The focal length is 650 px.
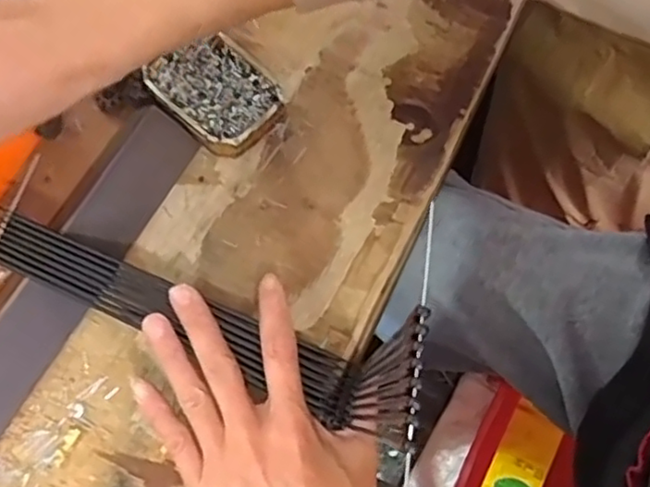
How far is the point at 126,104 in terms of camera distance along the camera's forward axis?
0.43 meters

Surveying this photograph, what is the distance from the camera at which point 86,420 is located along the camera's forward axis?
0.38 meters

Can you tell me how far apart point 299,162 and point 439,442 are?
737 millimetres

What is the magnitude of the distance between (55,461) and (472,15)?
385mm

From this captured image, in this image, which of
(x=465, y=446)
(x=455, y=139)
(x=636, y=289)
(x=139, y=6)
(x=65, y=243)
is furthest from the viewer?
(x=465, y=446)

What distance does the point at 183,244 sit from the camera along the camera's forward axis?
0.41 metres

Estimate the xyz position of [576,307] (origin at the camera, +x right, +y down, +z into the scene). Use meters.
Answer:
(0.183, 0.046, 0.457)

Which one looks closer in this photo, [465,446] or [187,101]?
[187,101]

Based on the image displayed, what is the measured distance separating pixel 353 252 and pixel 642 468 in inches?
10.12

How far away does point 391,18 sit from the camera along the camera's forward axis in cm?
45.2

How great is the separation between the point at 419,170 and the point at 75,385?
0.802 feet

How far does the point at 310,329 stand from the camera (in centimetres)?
38.8

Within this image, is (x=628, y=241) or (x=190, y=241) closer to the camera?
(x=190, y=241)

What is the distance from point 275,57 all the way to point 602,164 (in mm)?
421

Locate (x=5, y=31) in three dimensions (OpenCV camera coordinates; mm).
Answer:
(-143, -95, 304)

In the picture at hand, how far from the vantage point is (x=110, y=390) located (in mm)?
383

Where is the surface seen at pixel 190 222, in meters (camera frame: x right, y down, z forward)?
(-0.084, -0.013, 0.416)

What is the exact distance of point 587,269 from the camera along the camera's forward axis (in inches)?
18.31

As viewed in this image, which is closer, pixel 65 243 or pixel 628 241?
pixel 65 243

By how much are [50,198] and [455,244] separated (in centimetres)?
27.1

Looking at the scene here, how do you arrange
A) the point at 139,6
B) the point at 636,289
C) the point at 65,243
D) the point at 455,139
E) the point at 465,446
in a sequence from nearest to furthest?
1. the point at 139,6
2. the point at 65,243
3. the point at 455,139
4. the point at 636,289
5. the point at 465,446

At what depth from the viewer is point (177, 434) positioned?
1.155 ft

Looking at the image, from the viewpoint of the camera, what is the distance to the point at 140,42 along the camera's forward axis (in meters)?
0.33
